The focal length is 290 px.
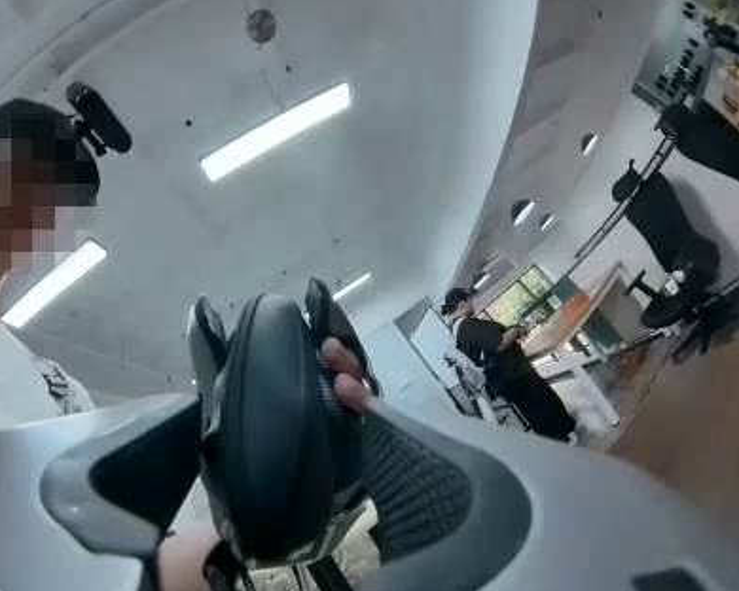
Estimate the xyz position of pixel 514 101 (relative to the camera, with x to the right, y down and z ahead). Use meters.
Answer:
(1.288, -1.509, 2.046)

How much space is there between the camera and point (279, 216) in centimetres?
346.2

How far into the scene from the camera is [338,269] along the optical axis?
5.51 meters

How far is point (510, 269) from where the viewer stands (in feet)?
27.11

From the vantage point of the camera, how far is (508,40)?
1.67 m

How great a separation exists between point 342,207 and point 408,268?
2210 millimetres

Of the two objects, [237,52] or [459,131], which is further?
[459,131]

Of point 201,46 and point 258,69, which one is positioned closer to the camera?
point 201,46

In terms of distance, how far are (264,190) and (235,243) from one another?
2.798 feet

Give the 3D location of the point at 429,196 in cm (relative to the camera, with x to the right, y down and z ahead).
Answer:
(87.9, -136.6, 397.3)

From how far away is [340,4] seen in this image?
174.2 centimetres

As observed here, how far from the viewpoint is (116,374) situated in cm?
345.6

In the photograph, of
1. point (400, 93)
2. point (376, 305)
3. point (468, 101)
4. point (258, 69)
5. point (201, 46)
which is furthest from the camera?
point (376, 305)

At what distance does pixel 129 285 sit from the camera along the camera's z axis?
2690 millimetres

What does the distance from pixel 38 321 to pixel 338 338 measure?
171.67 inches

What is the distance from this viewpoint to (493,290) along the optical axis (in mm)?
8164

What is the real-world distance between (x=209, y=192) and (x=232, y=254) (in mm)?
1105

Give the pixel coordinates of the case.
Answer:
(270, 415)
